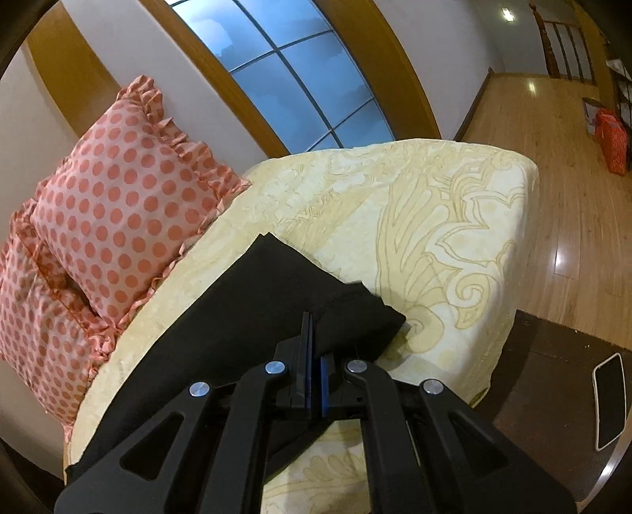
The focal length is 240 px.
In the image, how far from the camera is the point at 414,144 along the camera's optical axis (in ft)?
0.697

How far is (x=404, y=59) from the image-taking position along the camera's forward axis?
902 millimetres

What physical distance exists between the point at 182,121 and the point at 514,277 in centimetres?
67.8

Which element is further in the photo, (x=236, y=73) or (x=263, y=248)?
(x=236, y=73)

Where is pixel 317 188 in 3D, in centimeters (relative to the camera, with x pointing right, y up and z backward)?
(0.2, 7.6, -26.0)

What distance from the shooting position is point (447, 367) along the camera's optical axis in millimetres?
86

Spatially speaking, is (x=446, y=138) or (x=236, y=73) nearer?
(x=236, y=73)

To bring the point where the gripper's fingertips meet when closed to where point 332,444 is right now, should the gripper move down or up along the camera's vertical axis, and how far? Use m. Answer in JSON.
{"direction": "down", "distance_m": 0.048}

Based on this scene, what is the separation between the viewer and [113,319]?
0.353 meters

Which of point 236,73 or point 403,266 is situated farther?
point 236,73

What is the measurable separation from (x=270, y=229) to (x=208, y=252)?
123mm

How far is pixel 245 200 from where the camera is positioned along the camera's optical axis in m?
0.365

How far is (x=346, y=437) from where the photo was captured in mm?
87

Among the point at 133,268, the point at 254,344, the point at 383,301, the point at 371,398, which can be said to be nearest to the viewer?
the point at 371,398

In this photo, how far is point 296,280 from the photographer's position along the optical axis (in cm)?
16.7

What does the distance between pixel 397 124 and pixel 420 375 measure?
1542 millimetres

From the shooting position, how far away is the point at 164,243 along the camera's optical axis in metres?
0.370

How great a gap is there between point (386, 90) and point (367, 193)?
133.8 cm

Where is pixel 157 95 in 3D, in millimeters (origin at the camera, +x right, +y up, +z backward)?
(-361, 370, -373)

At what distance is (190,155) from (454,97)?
187.0 centimetres

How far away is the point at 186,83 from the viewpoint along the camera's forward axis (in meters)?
0.443

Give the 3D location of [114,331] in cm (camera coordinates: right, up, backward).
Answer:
(-40.7, -15.0, -35.1)

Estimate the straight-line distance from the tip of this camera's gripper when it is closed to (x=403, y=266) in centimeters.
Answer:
5.9

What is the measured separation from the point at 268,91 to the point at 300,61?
0.256m

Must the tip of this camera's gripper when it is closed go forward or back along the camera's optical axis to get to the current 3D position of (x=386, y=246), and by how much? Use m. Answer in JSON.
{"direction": "forward", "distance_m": 0.022}

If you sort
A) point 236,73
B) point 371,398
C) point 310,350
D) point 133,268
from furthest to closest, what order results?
point 236,73
point 133,268
point 310,350
point 371,398

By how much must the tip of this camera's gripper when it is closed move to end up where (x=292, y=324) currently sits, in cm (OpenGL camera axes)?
(-1.5, -0.4, -1.6)
